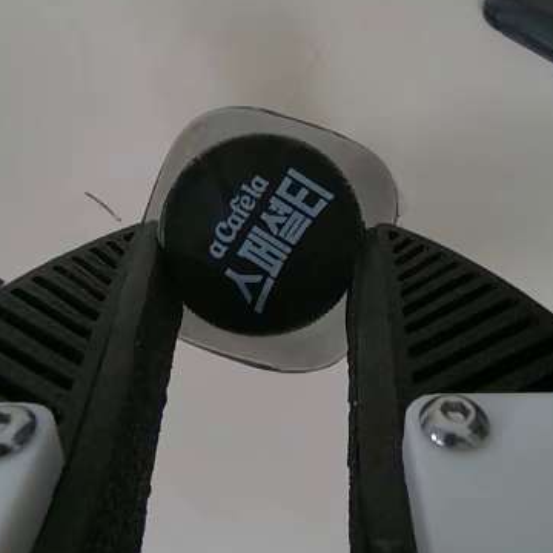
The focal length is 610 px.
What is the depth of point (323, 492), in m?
0.286
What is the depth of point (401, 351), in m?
0.082
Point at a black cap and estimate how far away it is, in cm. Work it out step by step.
Location: (263, 221)
Edges: (236, 137), (289, 331)
Size in the image = √((289 - 236)² + (331 - 137)²) = 201 px
Actual size ≈ 3.7 cm
Distance from the camera = focal length × actual size / size in the image = 610 × 3.7 / 201 = 11.2 cm
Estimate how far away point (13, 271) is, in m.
0.291
